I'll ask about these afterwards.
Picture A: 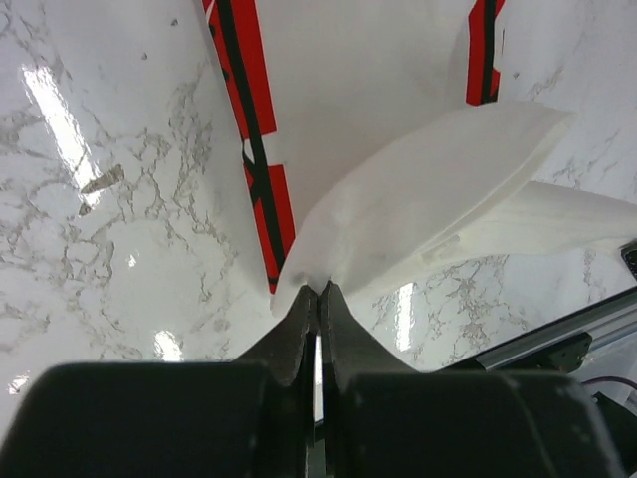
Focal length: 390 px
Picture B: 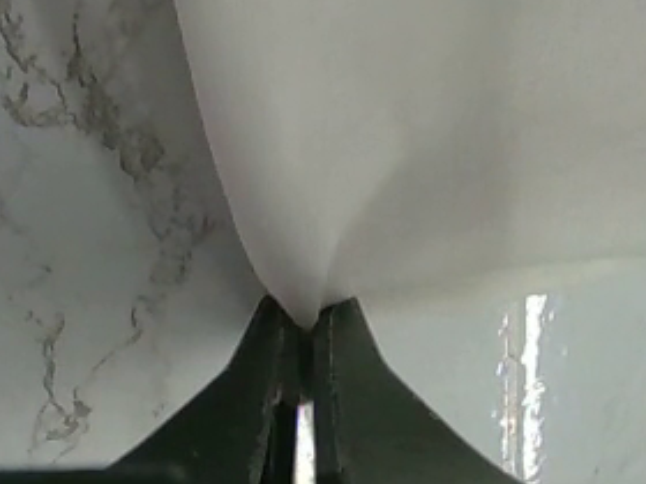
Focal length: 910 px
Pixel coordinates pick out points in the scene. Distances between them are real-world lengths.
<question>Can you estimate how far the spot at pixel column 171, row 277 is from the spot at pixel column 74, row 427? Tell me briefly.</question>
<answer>Roughly 1.2 inches.</answer>
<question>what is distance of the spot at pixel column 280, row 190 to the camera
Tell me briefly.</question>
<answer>Depth: 5.2 inches.</answer>
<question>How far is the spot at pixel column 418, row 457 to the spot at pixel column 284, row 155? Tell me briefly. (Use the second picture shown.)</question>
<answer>About 2.3 inches.</answer>
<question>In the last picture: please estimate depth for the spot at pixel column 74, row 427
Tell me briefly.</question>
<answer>About 5.9 inches.</answer>
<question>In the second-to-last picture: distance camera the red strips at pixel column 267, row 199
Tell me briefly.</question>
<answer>About 10.2 inches from the camera.</answer>
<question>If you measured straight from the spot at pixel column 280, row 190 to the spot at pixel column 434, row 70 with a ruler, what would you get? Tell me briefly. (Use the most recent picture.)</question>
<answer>roughly 1.1 inches</answer>
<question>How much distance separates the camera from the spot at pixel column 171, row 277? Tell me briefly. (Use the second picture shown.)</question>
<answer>5.6 inches or so.</answer>
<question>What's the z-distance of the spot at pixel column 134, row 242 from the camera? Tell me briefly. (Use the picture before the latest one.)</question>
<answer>About 9.5 inches.</answer>
